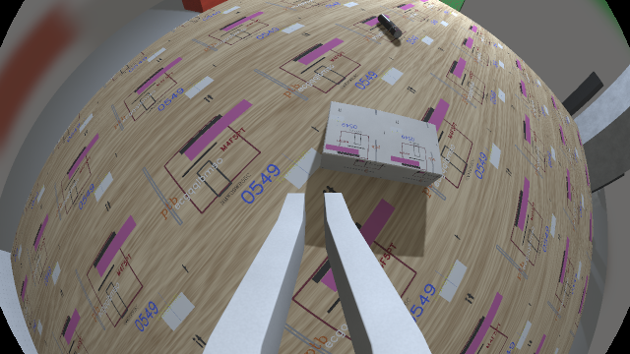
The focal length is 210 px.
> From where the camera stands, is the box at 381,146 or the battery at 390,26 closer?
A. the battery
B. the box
B.
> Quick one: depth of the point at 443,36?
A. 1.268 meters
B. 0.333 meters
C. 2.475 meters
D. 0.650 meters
B.
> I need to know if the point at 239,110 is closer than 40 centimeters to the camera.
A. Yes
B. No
A.
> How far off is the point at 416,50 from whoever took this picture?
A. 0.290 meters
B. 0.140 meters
A.
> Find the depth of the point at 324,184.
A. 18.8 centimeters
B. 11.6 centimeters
A.
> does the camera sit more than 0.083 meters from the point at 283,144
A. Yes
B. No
A.
